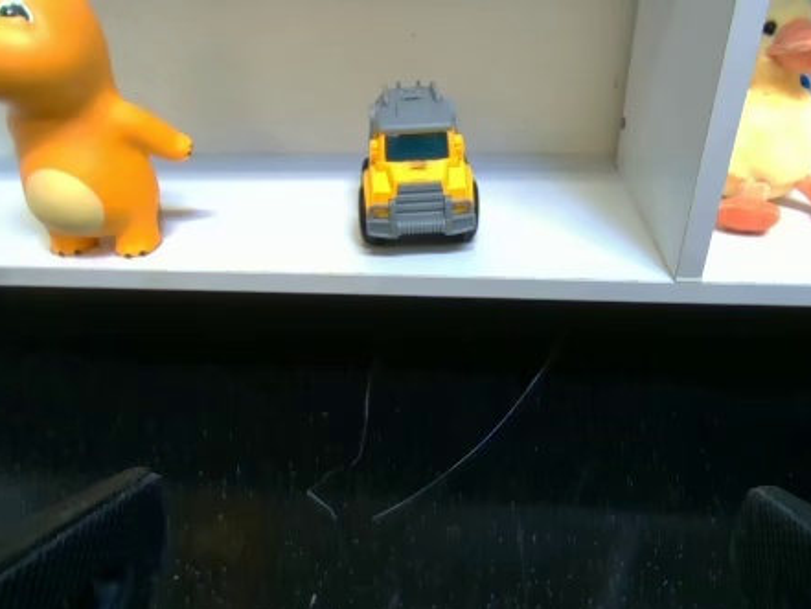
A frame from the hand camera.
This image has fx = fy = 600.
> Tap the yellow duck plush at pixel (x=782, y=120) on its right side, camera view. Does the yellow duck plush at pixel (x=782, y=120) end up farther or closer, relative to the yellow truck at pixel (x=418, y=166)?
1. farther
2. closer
2
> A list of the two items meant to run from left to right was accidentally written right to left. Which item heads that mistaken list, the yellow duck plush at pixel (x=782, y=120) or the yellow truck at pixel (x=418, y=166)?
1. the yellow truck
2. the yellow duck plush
2
